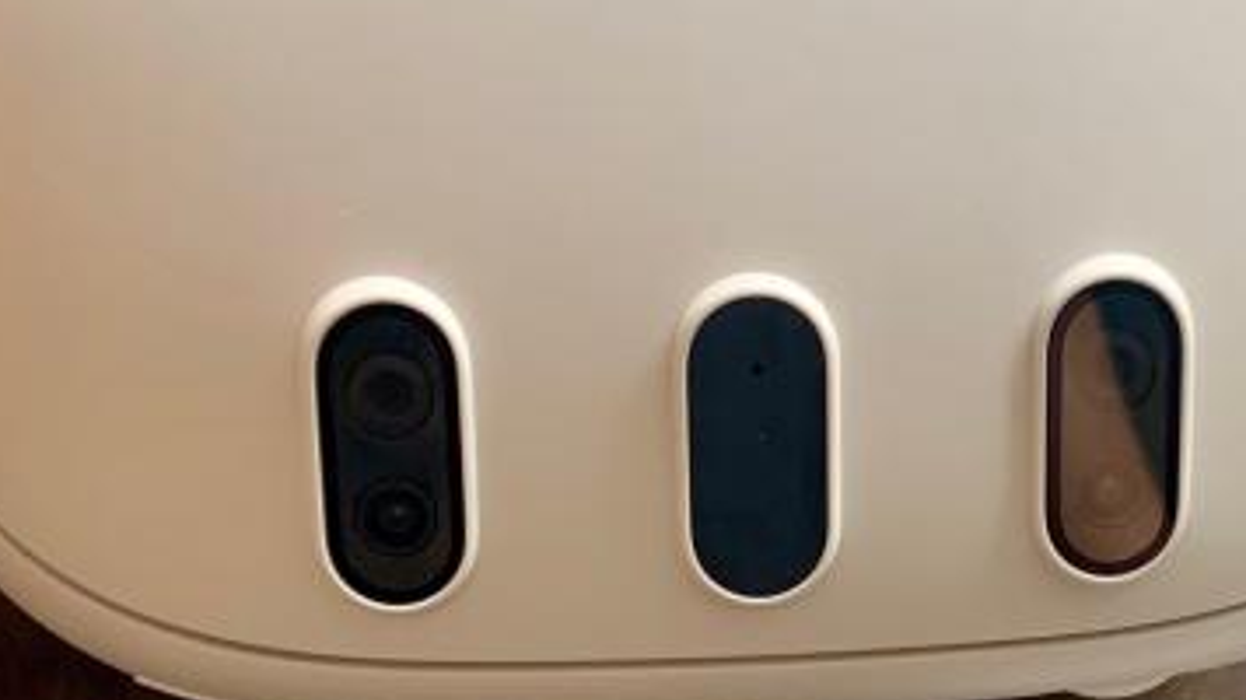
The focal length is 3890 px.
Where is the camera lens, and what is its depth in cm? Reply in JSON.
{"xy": [393, 453], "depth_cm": 39.6}
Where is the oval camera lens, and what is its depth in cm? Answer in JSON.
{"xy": [757, 446], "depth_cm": 39.7}
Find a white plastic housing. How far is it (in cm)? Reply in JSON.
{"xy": [666, 148], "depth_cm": 39.2}
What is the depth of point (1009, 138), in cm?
39.4
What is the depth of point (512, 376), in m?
0.395
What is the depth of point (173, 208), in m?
0.392
